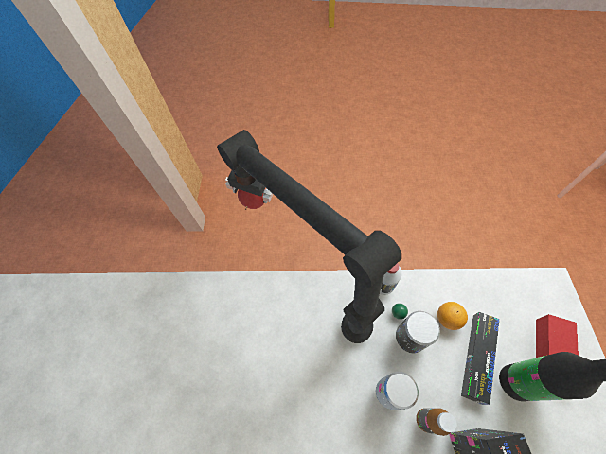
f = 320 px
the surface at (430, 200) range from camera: 200.1 cm.
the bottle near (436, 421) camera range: 59.5 cm.
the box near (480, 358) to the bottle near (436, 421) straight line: 20.4 cm.
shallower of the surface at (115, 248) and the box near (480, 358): The box near (480, 358).
